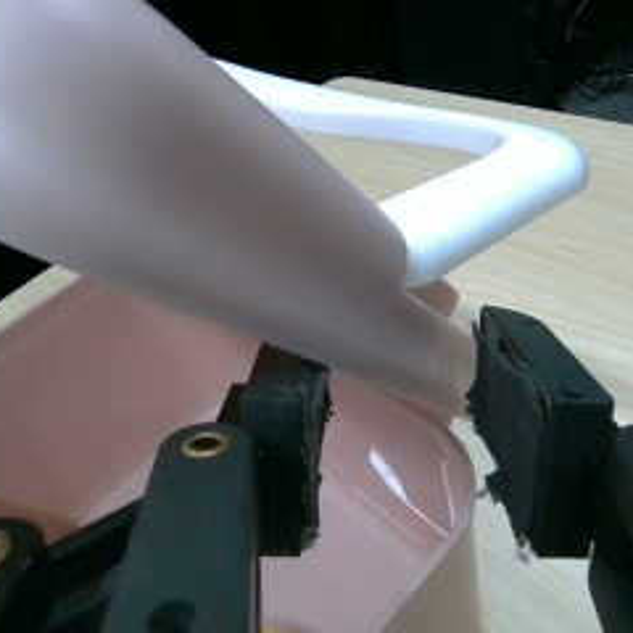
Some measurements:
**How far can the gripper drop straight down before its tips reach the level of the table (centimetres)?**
19.1 centimetres

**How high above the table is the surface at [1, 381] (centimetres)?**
10.2 centimetres

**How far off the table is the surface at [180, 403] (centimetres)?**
2.5 centimetres

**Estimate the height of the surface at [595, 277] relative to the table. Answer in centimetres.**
0.0 centimetres

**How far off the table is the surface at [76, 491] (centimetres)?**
2.6 centimetres

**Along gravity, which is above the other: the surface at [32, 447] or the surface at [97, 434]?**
the surface at [32, 447]

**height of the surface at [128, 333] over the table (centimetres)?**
8.0 centimetres

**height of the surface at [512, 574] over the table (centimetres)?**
0.0 centimetres

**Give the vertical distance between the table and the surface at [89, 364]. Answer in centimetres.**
8.0 centimetres

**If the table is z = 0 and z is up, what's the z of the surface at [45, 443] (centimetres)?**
6.2 centimetres

